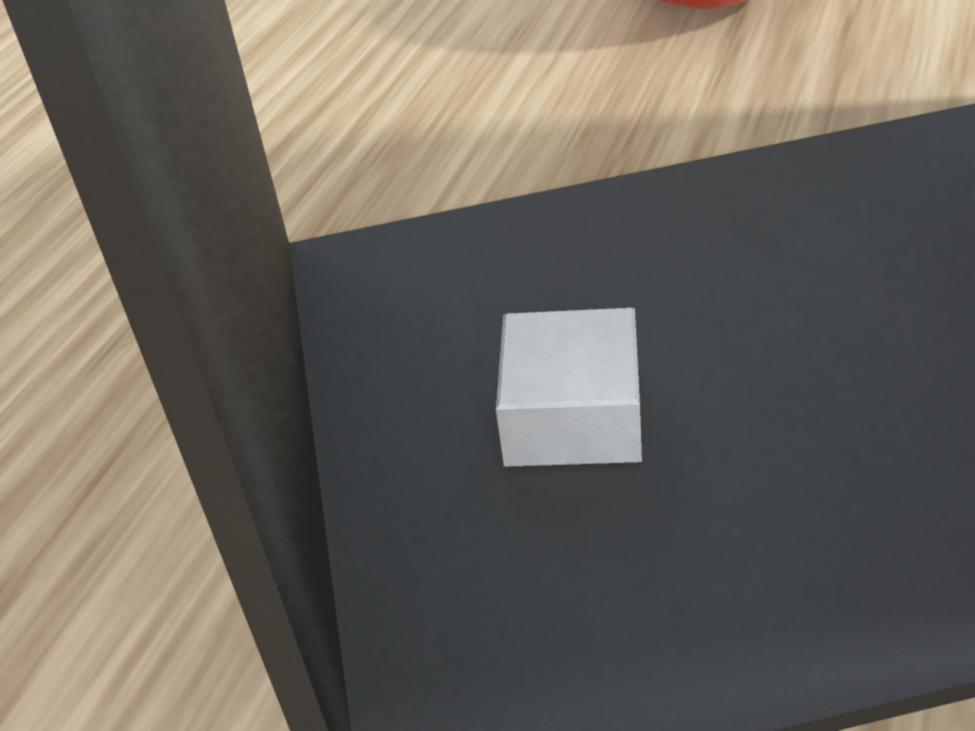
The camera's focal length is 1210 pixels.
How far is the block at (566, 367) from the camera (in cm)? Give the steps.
Physical size: about 3.3 cm
Edges: (564, 311), (570, 463)
Size in the image = sqrt((570 - 564)^2 + (463 - 311)^2) = 152 px
Depth = focal length * physical size / size in the image = 1210 * 3.3 / 152 = 26.3 cm
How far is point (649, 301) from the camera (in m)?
0.29
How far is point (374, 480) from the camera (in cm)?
25.3
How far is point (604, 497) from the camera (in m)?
0.24
